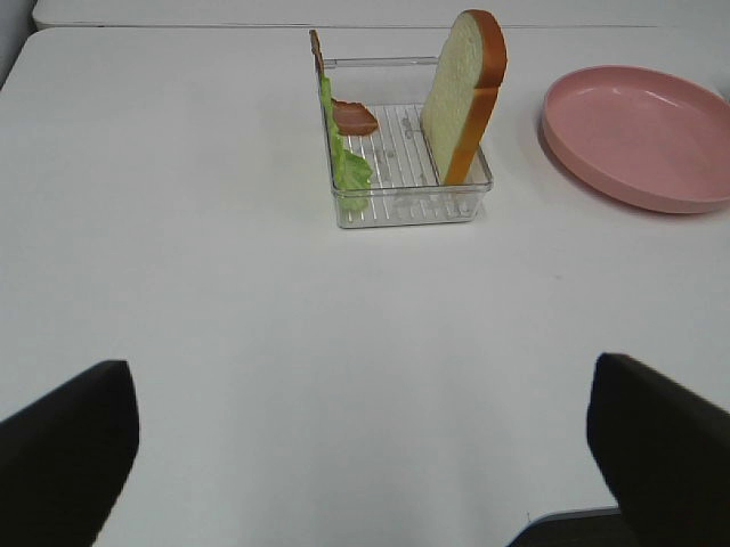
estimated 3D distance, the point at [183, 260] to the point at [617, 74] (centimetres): 49.6
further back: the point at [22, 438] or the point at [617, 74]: point at [617, 74]
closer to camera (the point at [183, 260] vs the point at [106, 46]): point at [183, 260]
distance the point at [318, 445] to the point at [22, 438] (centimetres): 29.1
